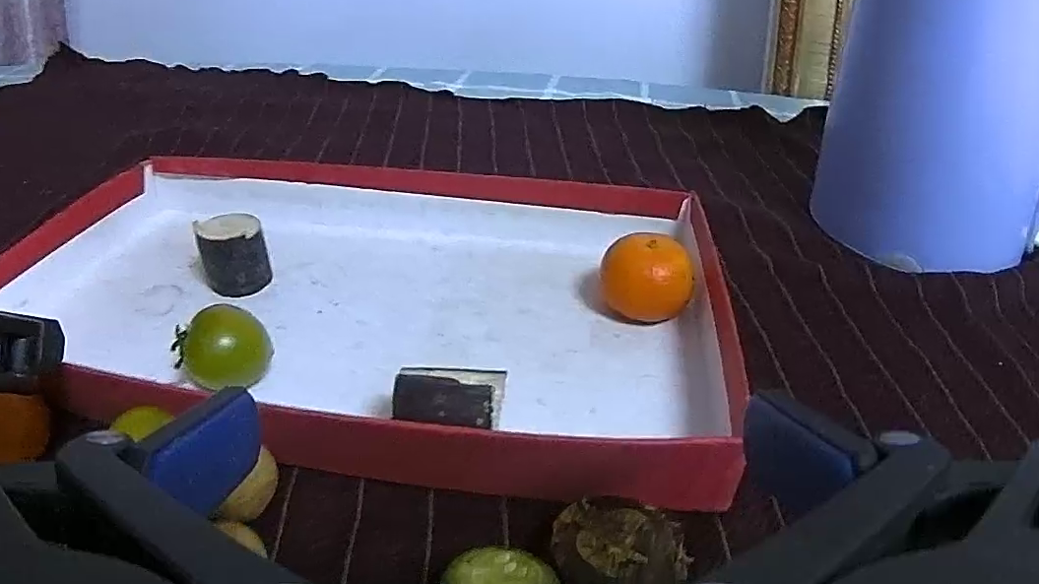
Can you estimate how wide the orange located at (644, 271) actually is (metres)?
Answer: About 0.040m, judging by the image.
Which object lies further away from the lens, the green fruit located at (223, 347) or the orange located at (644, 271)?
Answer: The orange is further away.
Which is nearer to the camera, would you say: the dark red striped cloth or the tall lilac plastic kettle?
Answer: Closer: the dark red striped cloth
